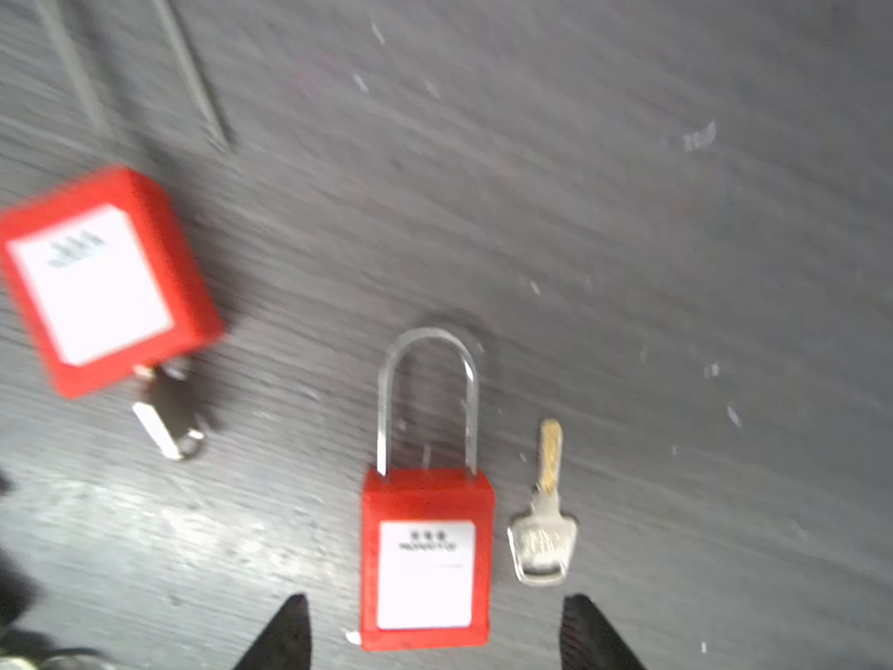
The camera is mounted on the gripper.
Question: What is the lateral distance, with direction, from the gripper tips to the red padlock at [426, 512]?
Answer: Left 0.1 in

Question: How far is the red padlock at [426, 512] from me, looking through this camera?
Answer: 5.3 in

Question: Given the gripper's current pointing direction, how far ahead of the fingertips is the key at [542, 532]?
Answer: 2.1 in

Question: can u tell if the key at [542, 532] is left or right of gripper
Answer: Right

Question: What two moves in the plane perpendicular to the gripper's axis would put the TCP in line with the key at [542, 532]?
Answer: Right 1.4 in, down 1.4 in

